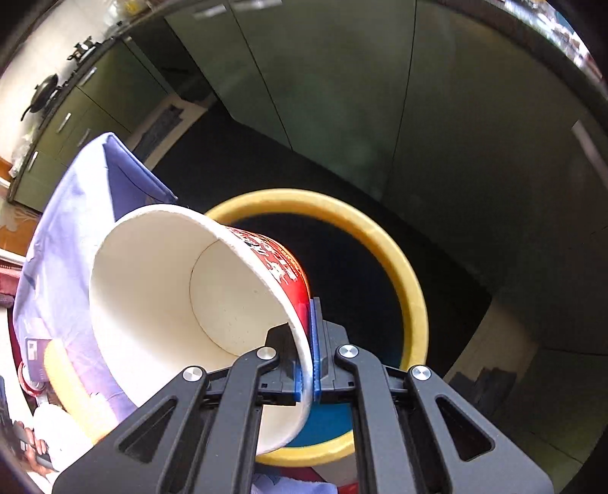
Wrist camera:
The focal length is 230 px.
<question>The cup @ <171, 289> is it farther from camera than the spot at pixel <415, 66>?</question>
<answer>No.</answer>
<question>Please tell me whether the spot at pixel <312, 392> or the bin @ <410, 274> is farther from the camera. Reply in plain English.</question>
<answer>Checking the spot at pixel <312, 392> against the bin @ <410, 274>, the farther from the camera turns out to be the bin @ <410, 274>.</answer>
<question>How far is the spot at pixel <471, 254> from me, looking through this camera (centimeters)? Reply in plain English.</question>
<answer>From the lens, the spot at pixel <471, 254> is about 55.8 centimeters away.</answer>
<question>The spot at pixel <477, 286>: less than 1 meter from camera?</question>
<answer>Yes.</answer>
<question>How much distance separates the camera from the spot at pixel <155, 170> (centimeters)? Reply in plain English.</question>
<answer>The spot at pixel <155, 170> appears at a camera distance of 114.2 centimeters.</answer>
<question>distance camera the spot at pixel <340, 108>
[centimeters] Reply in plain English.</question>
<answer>The distance from the camera to the spot at pixel <340, 108> is 45.7 centimeters.</answer>
